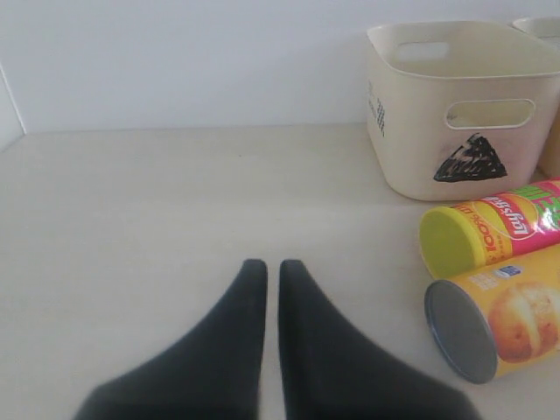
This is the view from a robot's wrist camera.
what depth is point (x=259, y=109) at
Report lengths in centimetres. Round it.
66cm

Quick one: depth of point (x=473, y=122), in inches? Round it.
20in

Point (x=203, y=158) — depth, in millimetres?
593mm

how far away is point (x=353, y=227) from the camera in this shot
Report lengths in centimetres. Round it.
45cm

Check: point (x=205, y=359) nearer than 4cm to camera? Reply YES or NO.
NO

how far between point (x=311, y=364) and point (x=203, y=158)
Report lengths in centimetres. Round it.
54cm

